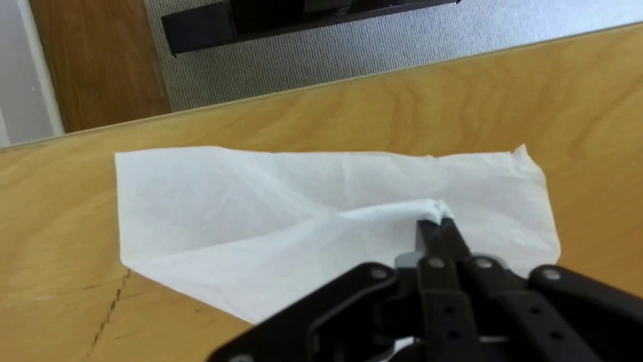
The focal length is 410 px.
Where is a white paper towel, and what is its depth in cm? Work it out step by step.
Pixel: (249, 224)
Edges: (120, 235), (556, 234)
Apparent size = √((556 − 120)² + (235 − 234)²) = 436 px
Actual size ≈ 21.3 cm
Distance = focal length × actual size ÷ apparent size = 410 × 21.3 ÷ 436 = 20.0 cm
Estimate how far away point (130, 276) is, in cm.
18.7
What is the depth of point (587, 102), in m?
0.223
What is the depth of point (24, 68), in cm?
81.7
